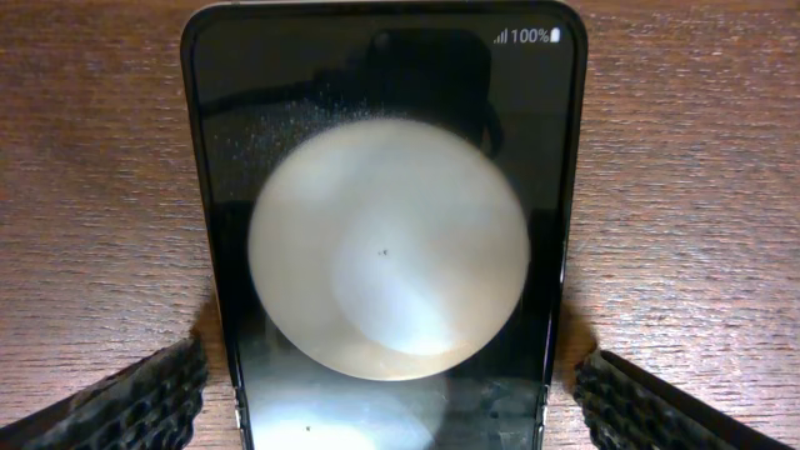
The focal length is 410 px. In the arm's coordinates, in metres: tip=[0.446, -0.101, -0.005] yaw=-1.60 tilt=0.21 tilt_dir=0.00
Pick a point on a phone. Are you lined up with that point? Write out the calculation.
Phone: pixel (301, 68)
Spot straight below the gripper: (396, 369)
Gap right in the picture ≈ -0.018 m
Gap up in the picture ≈ 0.067 m
Picture right, in the arm's axes = (cos(yaw), sin(yaw)) = (cos(-1.60), sin(-1.60)) = (-0.029, -1.000)
Picture up, in the arm's axes = (-sin(yaw), cos(yaw)) = (1.000, -0.029)
Move = gap right · picture right + gap up · picture up = -0.018 · (-0.029, -1.000) + 0.067 · (1.000, -0.029) = (0.068, 0.016) m
Target = tip + move = (0.446, -0.101) + (0.068, 0.016) = (0.514, -0.085) m
Length of the move = √(0.068² + 0.016²) = 0.070 m
Lined up (within 0.02 m)? 0.070 ≥ 0.02, so no
